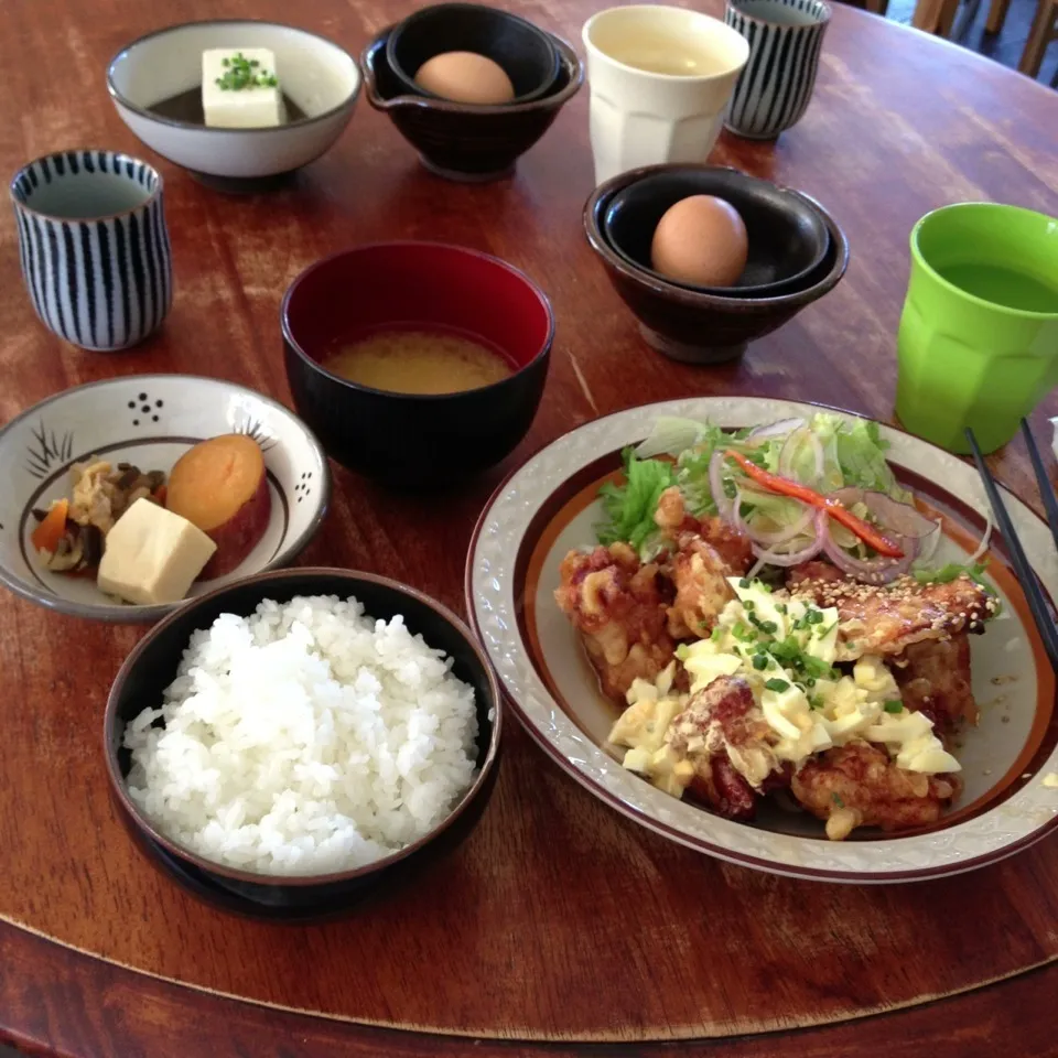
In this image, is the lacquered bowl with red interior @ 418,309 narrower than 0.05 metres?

no

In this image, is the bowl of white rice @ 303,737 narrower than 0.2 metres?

yes

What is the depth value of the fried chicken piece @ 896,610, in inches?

21.2 inches

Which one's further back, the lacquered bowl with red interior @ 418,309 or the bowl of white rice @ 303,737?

the lacquered bowl with red interior

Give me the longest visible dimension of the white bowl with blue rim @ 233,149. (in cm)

12.4 centimetres

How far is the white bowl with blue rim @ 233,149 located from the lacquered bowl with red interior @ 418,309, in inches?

5.8 inches

